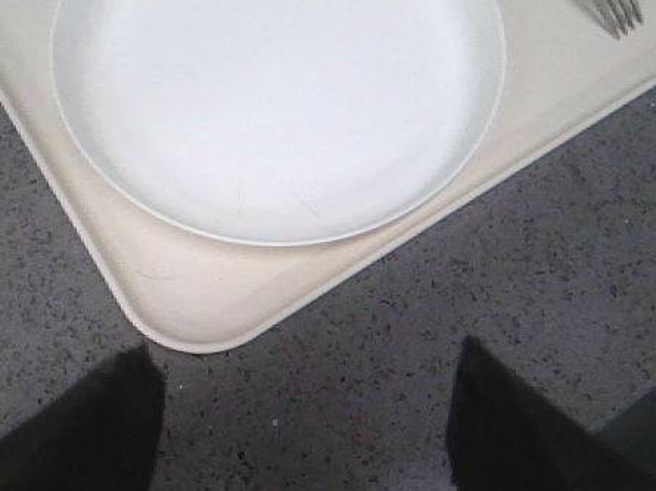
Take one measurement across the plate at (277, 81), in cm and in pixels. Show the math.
Actual size: about 18.2 cm
Opposite edges: (53, 82), (501, 82)
Size in the image = 501 - 53 = 448 px
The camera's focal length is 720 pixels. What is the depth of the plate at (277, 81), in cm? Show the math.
Depth = focal length * actual size / size in the image = 720 * 18.2 / 448 = 29.2 cm
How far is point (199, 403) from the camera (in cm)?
26.1
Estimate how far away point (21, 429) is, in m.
0.089
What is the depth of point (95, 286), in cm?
27.7
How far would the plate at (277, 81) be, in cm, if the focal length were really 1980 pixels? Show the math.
Depth = focal length * actual size / size in the image = 1980 * 18.2 / 448 = 80.4 cm
